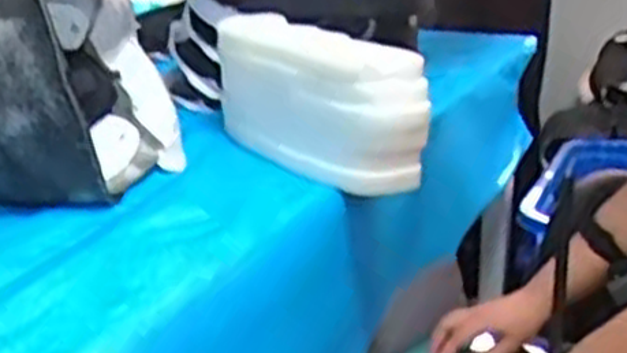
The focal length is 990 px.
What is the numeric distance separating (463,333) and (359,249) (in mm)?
316

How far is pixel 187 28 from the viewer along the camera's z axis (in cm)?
109.7

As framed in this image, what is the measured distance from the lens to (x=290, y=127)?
0.853 meters

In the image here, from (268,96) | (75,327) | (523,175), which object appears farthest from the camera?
(523,175)

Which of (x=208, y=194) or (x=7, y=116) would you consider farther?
(x=208, y=194)

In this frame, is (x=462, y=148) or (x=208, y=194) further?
(x=462, y=148)

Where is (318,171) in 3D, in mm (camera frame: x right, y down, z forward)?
(4, -4, 820)

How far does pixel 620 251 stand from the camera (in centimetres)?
116.3

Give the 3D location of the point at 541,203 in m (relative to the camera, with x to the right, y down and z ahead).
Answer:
(0.350, 0.041, 1.533)

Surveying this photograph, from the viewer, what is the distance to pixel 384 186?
0.812 m

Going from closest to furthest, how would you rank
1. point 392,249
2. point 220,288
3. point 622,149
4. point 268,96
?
point 220,288
point 268,96
point 392,249
point 622,149

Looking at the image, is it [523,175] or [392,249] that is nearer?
[392,249]

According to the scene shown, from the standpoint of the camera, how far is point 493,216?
1.664 meters

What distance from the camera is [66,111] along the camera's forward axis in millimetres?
708

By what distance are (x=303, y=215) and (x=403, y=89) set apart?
0.414 feet

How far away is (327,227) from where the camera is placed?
2.609ft

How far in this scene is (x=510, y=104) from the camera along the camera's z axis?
1.402 m

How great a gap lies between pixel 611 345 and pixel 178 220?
0.372 m

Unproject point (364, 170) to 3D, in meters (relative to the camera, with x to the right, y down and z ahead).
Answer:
(0.041, -0.005, 0.802)

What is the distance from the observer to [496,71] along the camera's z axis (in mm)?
1345

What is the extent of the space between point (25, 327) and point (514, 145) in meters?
0.970

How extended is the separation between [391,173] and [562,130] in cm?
112.1

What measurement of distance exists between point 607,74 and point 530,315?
1.077 m
